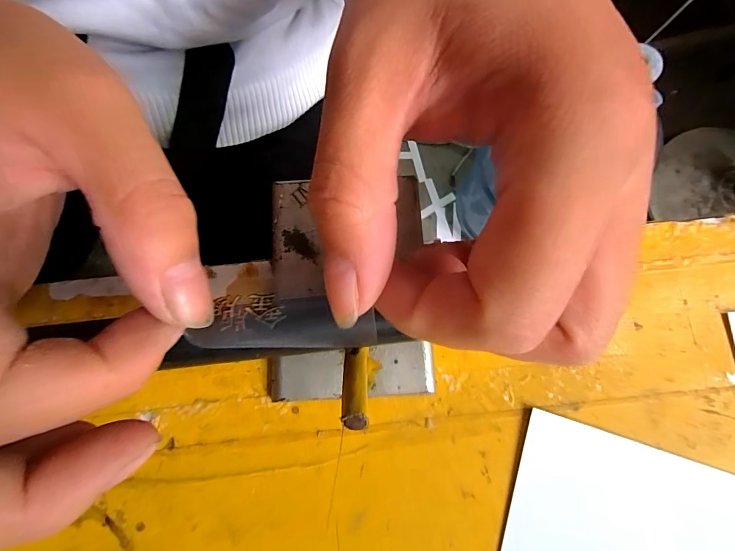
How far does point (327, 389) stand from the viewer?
0.429ft

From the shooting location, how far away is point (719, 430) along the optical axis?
134 mm

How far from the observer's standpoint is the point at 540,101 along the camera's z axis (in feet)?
0.21

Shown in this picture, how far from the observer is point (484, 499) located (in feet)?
0.42

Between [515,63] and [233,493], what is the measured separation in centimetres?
14.5

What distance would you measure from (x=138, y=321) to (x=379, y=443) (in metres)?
0.09

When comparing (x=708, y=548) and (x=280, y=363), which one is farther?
(x=708, y=548)

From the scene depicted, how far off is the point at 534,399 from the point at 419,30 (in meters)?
0.12

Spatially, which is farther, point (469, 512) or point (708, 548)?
point (708, 548)

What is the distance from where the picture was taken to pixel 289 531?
0.412ft

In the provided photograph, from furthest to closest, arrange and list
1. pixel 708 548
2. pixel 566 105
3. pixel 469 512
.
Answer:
pixel 708 548
pixel 469 512
pixel 566 105

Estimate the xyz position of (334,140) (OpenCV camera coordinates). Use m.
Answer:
(-0.007, -0.028, 0.079)

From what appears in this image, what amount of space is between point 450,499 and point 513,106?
0.12 meters

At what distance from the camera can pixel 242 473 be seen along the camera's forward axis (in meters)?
0.13

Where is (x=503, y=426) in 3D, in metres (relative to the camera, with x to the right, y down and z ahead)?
(0.048, 0.053, 0.133)

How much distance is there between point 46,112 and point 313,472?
123 mm

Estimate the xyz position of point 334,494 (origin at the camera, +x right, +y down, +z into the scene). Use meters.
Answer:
(-0.011, 0.075, 0.128)

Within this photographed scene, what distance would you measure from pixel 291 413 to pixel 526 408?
3.29 inches

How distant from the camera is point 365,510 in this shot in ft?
0.42

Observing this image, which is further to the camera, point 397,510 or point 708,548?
point 708,548

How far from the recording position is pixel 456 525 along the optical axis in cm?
12.7

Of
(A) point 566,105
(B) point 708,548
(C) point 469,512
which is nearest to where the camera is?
(A) point 566,105

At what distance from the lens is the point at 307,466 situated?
0.13 metres
